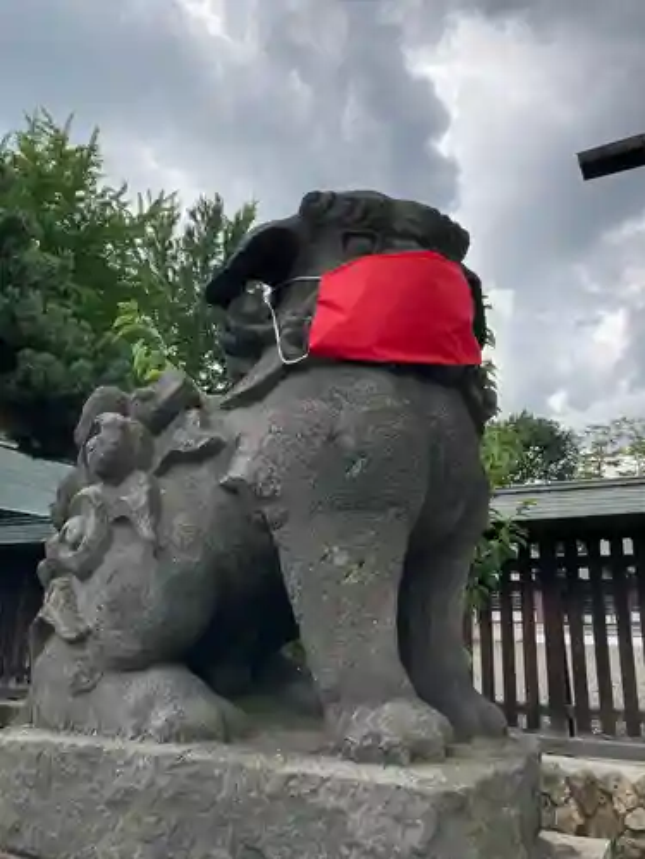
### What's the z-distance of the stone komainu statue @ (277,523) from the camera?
1.972 metres

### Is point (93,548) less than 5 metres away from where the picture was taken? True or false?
true

